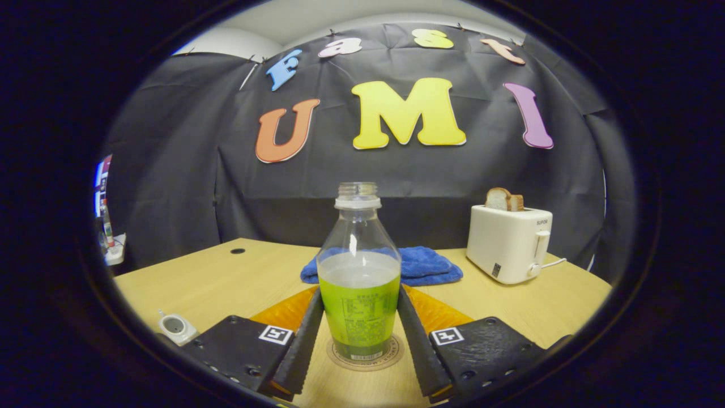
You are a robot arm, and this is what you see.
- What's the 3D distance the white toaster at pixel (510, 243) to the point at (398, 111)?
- approximately 55 cm
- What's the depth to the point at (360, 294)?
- approximately 10 cm
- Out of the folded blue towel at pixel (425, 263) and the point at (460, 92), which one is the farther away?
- the point at (460, 92)
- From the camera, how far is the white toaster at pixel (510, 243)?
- approximately 26 cm
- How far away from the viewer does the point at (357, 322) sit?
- approximately 11 cm
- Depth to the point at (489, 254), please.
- approximately 32 cm
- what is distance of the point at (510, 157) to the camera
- approximately 41 cm
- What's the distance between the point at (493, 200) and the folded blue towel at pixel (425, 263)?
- approximately 25 cm
